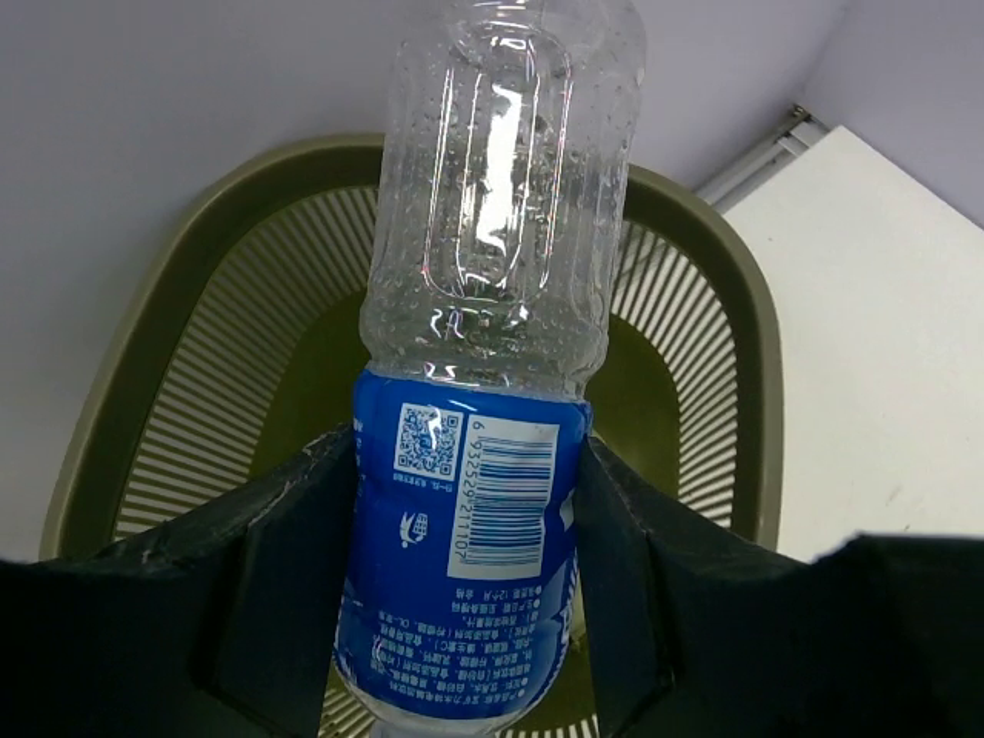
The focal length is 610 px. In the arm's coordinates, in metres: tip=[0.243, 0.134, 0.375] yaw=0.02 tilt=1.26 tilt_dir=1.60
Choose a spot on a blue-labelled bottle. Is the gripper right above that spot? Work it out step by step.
Blue-labelled bottle: pixel (492, 308)
Going straight down, the gripper lands at: (467, 442)
Gap right in the image ~ 0.007 m
Gap up in the image ~ 0.023 m
Image right, in the arm's axes = (cos(yaw), sin(yaw)) = (cos(0.02), sin(0.02)) = (1.000, 0.020)
Image up, in the arm's axes = (-sin(yaw), cos(yaw)) = (-0.020, 1.000)
Move = gap right * image right + gap up * image up = 0.007 * (1.000, 0.020) + 0.023 * (-0.020, 1.000) = (0.007, 0.023) m
Goal = tip + move = (0.243, 0.134) + (0.007, 0.023) = (0.250, 0.157) m
Length of the move = sqrt(0.007**2 + 0.023**2) = 0.024 m
Lined up (within 0.02 m)? 0.024 >= 0.02, so no
